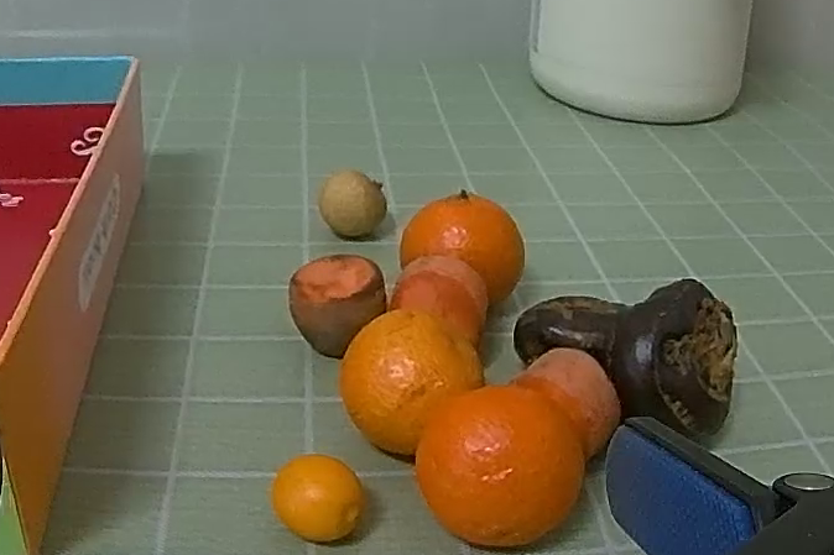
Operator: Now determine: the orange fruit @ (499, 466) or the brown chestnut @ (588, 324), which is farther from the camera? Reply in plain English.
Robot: The farther one is the brown chestnut.
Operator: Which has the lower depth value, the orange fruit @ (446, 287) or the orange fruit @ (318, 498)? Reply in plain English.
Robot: The closer one is the orange fruit @ (318, 498).
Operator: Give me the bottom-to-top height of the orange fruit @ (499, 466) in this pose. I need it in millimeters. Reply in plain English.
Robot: It stands 37 mm high.
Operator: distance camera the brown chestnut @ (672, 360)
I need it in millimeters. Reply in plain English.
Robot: It's about 234 mm away.
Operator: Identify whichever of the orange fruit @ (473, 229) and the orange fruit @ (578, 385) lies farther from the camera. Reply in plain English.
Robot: I think the orange fruit @ (473, 229).
